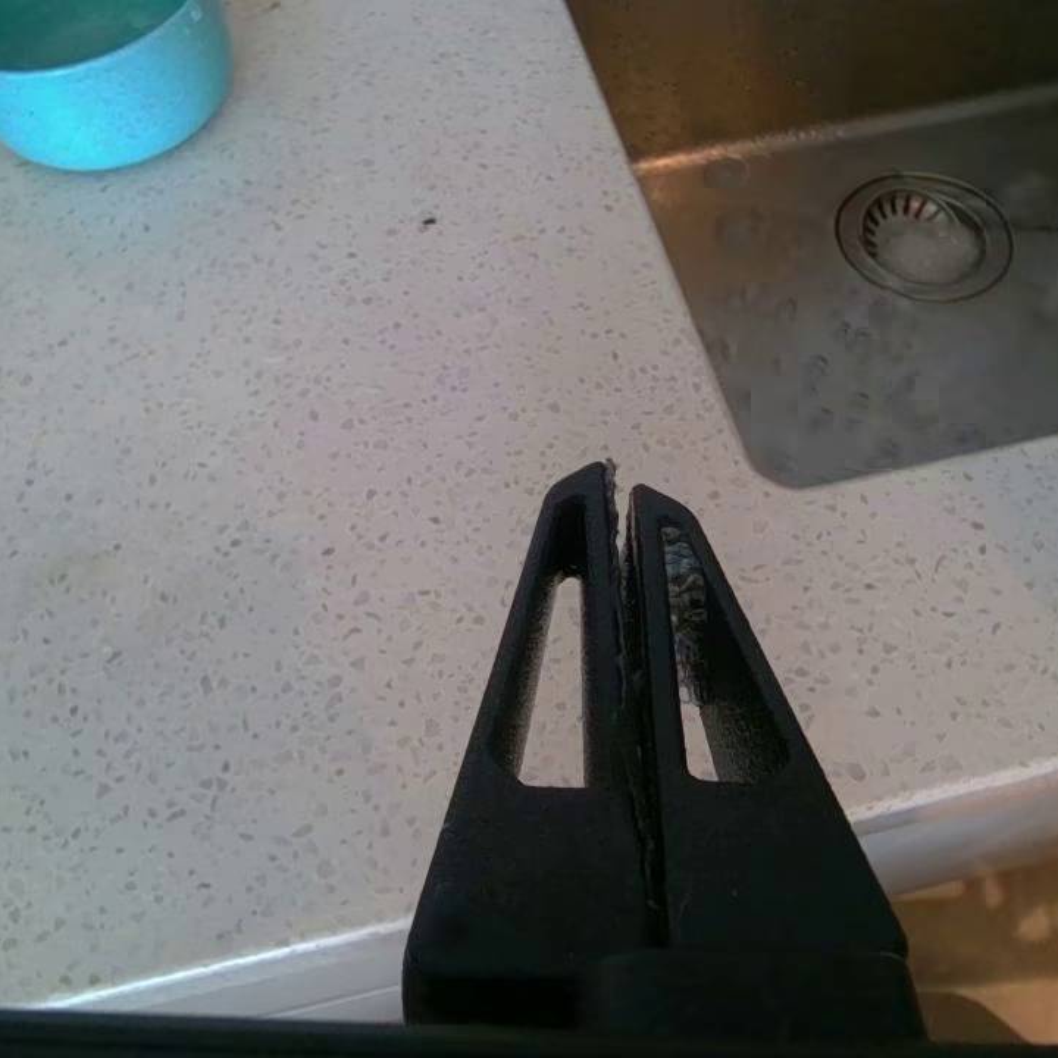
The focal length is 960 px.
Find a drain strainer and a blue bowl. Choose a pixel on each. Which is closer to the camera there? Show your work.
Drain strainer: pixel (923, 237), depth ~ 67.2 cm
Blue bowl: pixel (87, 78), depth ~ 34.3 cm
Compare the depths: 34.3 < 67.2
Answer: blue bowl
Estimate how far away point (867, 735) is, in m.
0.266
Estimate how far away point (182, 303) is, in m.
0.353
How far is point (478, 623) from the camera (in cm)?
28.8
